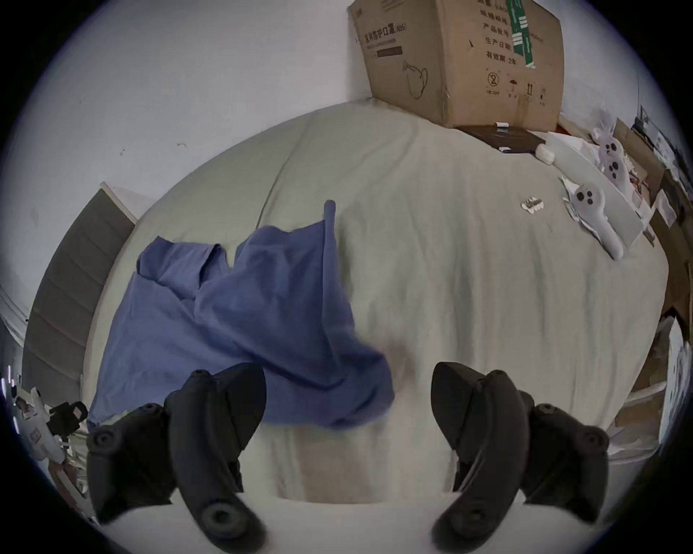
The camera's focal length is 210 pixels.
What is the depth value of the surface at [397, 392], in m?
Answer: About 0.134 metres from the camera.
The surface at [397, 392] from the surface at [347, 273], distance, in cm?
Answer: Roughly 11.7 centimetres.
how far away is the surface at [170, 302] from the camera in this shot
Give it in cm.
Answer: Close to 23.4 centimetres.
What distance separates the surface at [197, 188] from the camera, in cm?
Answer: 52.7 centimetres.
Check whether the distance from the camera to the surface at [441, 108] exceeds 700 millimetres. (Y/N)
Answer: N
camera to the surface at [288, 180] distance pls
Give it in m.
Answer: Its depth is about 0.339 metres.
